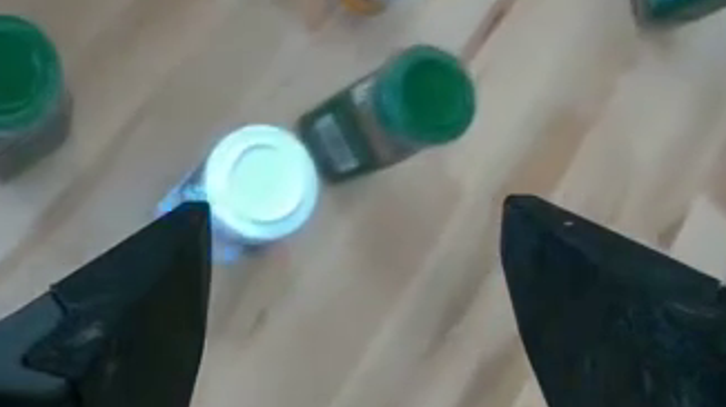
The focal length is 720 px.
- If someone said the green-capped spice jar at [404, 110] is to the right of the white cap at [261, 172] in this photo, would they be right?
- Yes
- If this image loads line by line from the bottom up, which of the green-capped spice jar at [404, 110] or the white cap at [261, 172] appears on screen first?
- The white cap
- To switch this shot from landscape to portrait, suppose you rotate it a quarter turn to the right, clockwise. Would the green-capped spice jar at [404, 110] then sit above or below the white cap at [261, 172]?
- Below
